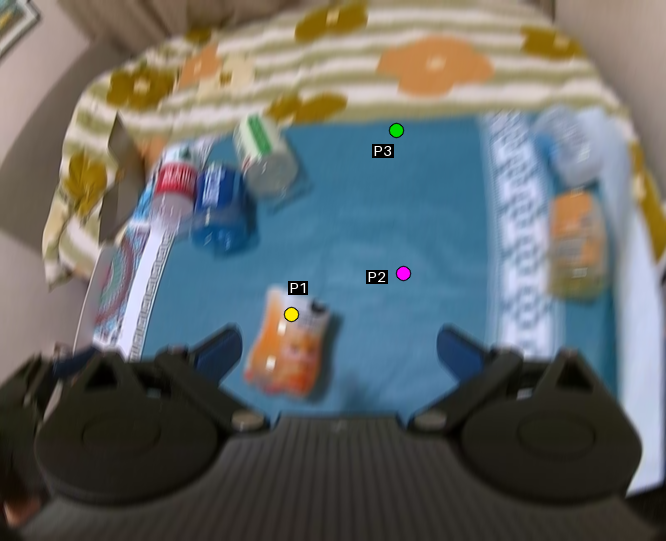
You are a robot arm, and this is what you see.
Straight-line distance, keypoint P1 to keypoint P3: 25.3 centimetres.
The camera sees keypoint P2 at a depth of 28.3 centimetres.
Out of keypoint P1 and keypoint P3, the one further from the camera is keypoint P3.
